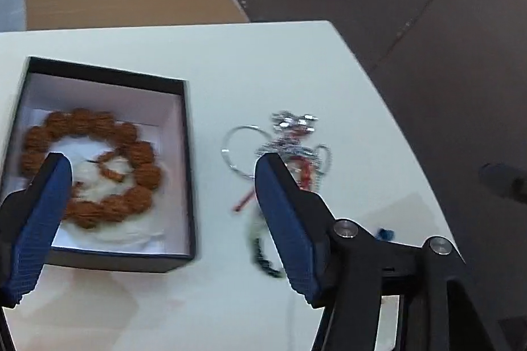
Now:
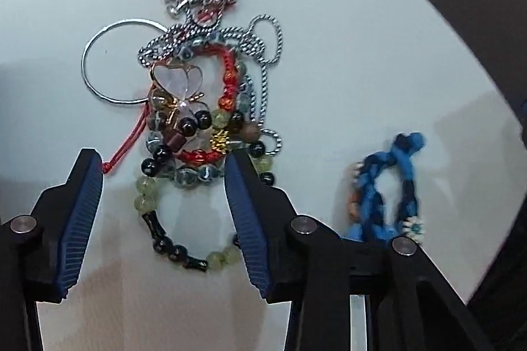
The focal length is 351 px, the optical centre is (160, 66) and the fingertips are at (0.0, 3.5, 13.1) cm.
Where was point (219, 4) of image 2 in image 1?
[302, 131]
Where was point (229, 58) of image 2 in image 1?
[306, 166]
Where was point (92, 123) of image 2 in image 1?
[224, 180]
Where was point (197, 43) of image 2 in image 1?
[290, 152]
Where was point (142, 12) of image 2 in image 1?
[255, 121]
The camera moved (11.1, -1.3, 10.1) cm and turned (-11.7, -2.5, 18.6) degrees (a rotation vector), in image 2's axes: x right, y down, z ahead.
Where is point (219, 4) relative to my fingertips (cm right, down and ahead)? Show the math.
Match in image 1: (302, 131)
Lens distortion: too large to triangulate
Depth by eye ≈ 19.1 cm
Right of the camera = (x - centre x) · depth / focal length = (219 - 160) · 19.1 / 351 = 3.2 cm
Down from the camera = (y - centre y) · depth / focal length = (4 - 66) · 19.1 / 351 = -3.4 cm
Offset = (right, down, depth) - fingertips = (3.2, -3.4, 19.1) - (0.0, 3.5, 13.1) = (3.2, -6.9, 6.0) cm
Between the fingers? no
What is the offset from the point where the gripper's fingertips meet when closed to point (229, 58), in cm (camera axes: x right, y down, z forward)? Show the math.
Match in image 1: (306, 166)
Lens distortion: too large to triangulate
Depth by eye ≈ 16.7 cm
Right of the camera = (x - centre x) · depth / focal length = (229 - 160) · 16.7 / 351 = 3.3 cm
Down from the camera = (y - centre y) · depth / focal length = (58 - 66) · 16.7 / 351 = -0.4 cm
Offset = (right, down, depth) - fingertips = (3.3, -0.4, 16.7) - (0.0, 3.5, 13.1) = (3.3, -3.9, 3.6) cm
Between the fingers? no
